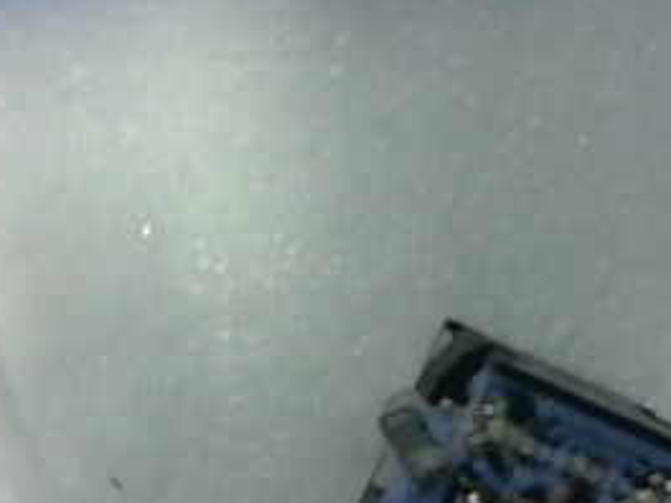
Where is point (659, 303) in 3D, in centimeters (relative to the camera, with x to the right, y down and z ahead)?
(4.5, 0.7, 16.0)

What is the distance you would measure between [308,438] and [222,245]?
0.094ft

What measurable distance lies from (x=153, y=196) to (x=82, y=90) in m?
0.017

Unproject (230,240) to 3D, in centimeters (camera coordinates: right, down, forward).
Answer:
(-1.4, -0.2, 15.9)

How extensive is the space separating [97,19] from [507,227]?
6.1cm

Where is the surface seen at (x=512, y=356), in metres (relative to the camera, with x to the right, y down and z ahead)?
(0.022, 0.013, 0.144)

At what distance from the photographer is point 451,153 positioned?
15.8 cm

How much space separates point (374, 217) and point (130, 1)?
0.043m

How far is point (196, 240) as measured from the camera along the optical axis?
15.9 centimetres

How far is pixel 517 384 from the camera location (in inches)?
5.29

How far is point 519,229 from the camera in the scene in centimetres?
15.9

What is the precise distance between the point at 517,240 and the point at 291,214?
0.101 ft

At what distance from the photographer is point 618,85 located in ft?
0.515

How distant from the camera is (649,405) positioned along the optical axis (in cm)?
16.1

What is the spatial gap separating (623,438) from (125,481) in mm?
68

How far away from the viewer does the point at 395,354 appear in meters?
0.160

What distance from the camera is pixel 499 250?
0.521 feet

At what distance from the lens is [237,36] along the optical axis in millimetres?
157
